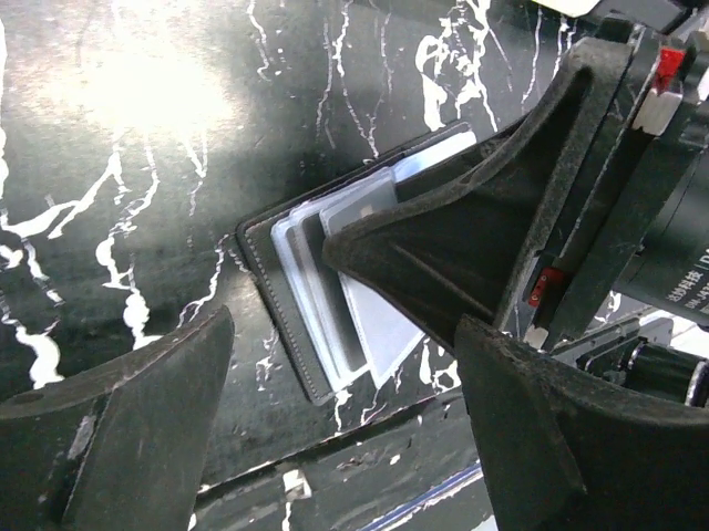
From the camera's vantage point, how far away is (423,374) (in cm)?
27.3

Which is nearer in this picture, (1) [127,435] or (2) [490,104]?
(1) [127,435]

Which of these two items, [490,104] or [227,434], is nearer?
[227,434]

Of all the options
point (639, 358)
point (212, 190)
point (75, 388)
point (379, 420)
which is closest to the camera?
point (75, 388)

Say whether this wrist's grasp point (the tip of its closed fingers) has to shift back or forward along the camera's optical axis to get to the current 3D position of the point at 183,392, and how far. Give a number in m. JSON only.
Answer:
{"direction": "back", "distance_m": 0.039}

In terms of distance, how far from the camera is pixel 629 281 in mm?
134

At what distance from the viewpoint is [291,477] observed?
0.231 metres

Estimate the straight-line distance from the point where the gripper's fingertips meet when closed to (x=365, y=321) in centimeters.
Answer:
7.1

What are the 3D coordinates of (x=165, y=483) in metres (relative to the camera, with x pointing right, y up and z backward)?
(-0.042, -0.050, -0.100)

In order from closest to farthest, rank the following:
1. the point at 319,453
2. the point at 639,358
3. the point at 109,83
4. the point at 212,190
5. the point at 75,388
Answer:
the point at 75,388 → the point at 109,83 → the point at 212,190 → the point at 319,453 → the point at 639,358

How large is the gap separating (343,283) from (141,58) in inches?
4.87

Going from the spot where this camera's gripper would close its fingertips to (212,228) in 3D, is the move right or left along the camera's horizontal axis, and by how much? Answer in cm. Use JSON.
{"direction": "left", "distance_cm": 5.4}

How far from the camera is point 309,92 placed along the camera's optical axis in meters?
0.196

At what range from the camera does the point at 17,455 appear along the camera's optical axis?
56 mm

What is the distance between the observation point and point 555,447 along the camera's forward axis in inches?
3.13

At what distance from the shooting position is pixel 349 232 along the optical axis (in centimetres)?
17.2

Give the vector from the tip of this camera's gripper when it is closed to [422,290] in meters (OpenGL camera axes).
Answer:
(0.030, 0.011, -0.011)

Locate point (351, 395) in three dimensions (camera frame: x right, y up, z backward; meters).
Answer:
(0.003, -0.071, -0.241)

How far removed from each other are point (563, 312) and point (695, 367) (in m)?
0.369

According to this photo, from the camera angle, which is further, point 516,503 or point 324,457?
point 324,457

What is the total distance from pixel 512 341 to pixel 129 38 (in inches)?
6.39

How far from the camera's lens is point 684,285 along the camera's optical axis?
12.6 centimetres

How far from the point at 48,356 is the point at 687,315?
217mm

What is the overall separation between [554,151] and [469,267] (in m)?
0.048

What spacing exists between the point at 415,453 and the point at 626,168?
233 millimetres

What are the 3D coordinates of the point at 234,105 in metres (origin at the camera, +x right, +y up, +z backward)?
(-0.046, 0.067, -0.178)

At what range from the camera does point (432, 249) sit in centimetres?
15.2
